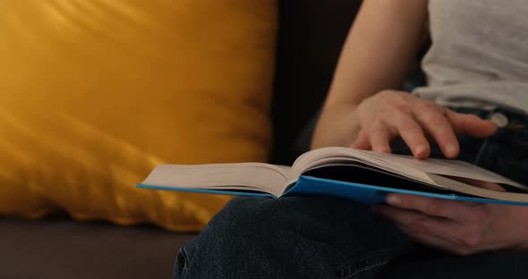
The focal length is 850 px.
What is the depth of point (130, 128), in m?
1.229
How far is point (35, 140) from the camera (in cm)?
123.2
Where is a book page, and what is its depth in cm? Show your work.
Position in the image: (221, 177)
Edges: (148, 177), (285, 177)
Size in the image = 285 - 148 = 137 px
Real size ≈ 14.5 cm
Distance from the camera = focal length × real size / size in the image = 850 × 14.5 / 137 = 90.0 cm
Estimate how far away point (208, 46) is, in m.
1.287
